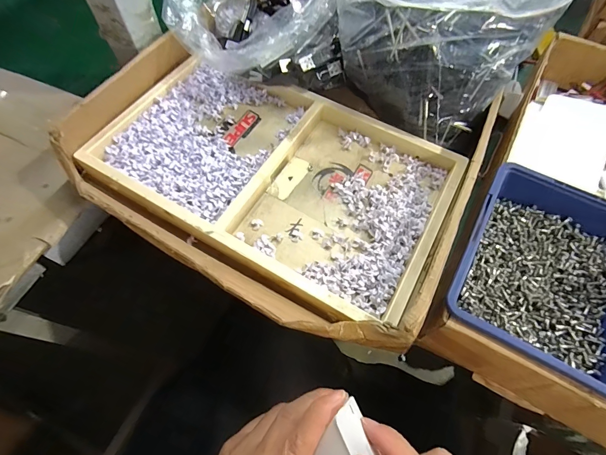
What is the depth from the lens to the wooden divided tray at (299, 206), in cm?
31.6
